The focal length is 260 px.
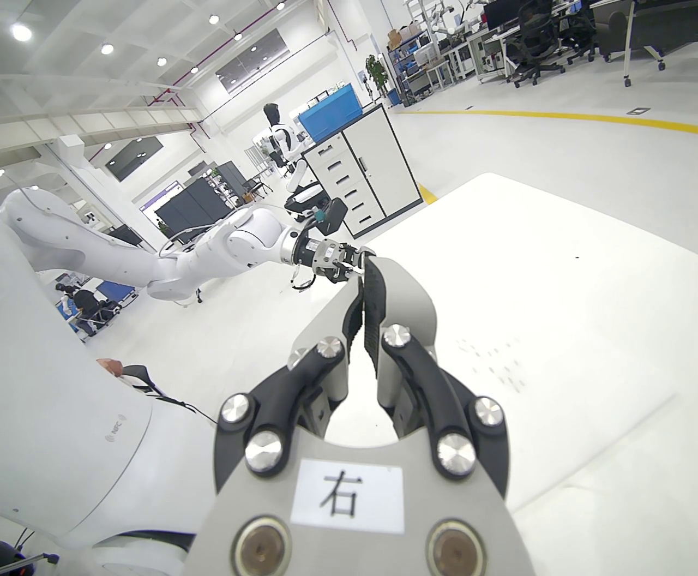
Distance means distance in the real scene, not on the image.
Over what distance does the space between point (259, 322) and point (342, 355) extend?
264.7 centimetres

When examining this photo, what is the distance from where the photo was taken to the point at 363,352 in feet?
1.577

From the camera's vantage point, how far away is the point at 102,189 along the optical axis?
3947 millimetres

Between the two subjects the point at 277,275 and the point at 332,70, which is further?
the point at 332,70

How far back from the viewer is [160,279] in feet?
1.829

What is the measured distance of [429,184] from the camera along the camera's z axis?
2.748m

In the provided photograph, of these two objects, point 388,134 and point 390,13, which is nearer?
point 388,134

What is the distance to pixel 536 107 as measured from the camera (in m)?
2.788

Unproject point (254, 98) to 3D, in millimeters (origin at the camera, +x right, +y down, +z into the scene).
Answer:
(-2342, -4143, 5925)

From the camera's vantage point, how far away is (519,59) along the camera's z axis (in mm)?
3554

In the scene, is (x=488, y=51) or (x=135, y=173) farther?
(x=135, y=173)

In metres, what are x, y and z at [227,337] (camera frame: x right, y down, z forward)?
(-1.307, 0.641, 2.634)

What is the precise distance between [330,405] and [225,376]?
96.92 inches

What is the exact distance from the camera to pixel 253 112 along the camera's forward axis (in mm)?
5986

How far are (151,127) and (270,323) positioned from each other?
5.881m

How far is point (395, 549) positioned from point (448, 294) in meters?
0.454

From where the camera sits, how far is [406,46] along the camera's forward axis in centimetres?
515.1

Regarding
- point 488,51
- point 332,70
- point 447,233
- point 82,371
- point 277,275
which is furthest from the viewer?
point 332,70

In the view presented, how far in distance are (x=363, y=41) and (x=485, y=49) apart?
2.916m

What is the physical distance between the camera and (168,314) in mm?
4189

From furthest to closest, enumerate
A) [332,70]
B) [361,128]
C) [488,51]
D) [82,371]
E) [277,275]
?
[332,70] → [488,51] → [277,275] → [361,128] → [82,371]

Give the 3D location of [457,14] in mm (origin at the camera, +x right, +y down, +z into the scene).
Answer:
(1937, -4949, 4660)

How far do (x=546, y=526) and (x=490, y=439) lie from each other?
0.873 ft
